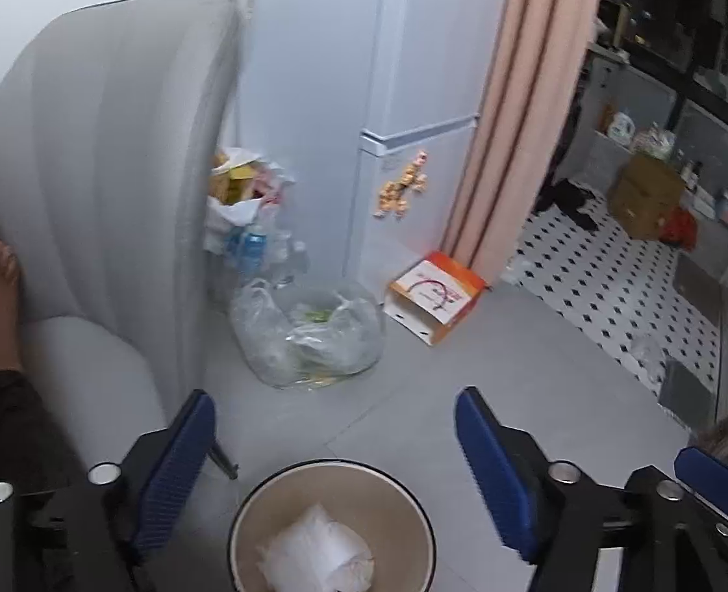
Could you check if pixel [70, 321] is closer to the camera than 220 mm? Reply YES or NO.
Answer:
NO
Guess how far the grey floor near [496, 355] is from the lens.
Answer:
The z-distance from the camera to the grey floor near [496, 355] is 1184 mm.
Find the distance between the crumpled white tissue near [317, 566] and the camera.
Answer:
The estimated depth of the crumpled white tissue near [317, 566] from the camera is 545 mm.
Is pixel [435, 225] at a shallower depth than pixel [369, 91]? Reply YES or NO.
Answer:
NO
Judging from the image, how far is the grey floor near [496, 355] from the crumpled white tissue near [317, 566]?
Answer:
As the crow flies, the grey floor near [496, 355] to the crumpled white tissue near [317, 566] is 841 mm.
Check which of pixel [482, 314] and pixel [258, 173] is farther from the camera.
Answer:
Comparing how far pixel [482, 314] and pixel [258, 173] are from the camera, the farther is pixel [482, 314].
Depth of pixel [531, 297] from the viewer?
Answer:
As far as I can tell, pixel [531, 297] is 1408 mm from the camera.
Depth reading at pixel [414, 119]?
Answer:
Looking through the camera, pixel [414, 119] is about 806 mm away.
